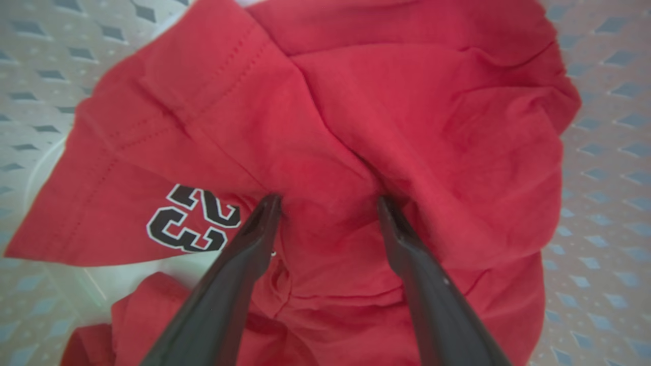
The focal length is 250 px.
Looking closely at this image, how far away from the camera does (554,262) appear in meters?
0.115

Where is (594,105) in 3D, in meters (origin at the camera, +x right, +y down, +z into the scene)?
(0.103, -0.035, 0.088)

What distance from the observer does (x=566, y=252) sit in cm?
11.1

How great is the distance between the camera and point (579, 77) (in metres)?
0.088

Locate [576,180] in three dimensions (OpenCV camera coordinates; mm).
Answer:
(111, -7, 103)

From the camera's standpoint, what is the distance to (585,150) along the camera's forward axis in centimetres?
9.6

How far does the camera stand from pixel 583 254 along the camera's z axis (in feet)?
0.344

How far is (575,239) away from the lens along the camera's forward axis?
10.8 centimetres

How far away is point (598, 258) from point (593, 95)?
69 millimetres

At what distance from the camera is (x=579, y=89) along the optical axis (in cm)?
9.0

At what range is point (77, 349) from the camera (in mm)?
102
